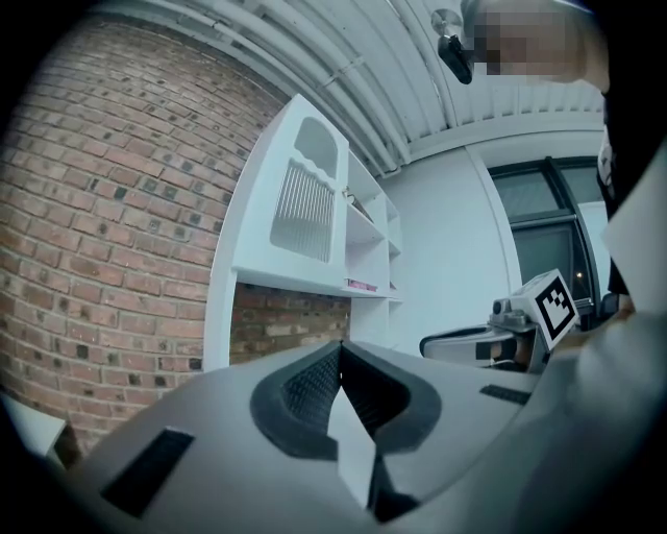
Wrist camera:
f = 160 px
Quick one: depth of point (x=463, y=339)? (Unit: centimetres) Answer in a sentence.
Along the camera's viewing axis, point (x=463, y=339) is 13.4cm out.
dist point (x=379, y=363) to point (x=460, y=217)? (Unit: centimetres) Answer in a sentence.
Point (x=379, y=363) and point (x=460, y=217) sit about 149.1cm from each other.
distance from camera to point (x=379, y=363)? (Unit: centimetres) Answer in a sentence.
The distance from the camera to point (x=379, y=363) is 7.4cm.
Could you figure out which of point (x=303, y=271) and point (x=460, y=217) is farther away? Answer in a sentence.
Between point (x=303, y=271) and point (x=460, y=217), the greater distance from the camera belongs to point (x=460, y=217).
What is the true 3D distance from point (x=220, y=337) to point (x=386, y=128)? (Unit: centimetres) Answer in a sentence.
Measured in 3D, the distance from point (x=220, y=337) to point (x=386, y=128) is 150.6cm.
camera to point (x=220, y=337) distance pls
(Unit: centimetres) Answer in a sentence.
In this image, the depth of point (x=220, y=337) is roughly 21.6cm.
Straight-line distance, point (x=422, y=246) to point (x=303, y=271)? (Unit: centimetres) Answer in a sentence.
Measured in 3D, the distance from point (x=422, y=246) to point (x=303, y=271) is 121.9cm.
